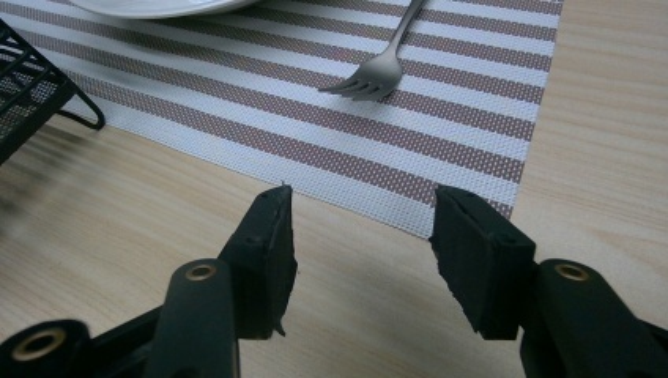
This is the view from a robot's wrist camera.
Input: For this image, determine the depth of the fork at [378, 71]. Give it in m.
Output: It's about 0.177 meters away.
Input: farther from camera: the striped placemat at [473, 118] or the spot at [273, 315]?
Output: I'd go with the striped placemat at [473, 118].
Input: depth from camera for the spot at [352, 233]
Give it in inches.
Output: 5.5 inches from the camera.
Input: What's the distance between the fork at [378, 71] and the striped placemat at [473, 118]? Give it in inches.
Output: It's about 2.1 inches.
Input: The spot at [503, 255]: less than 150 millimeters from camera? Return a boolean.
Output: true
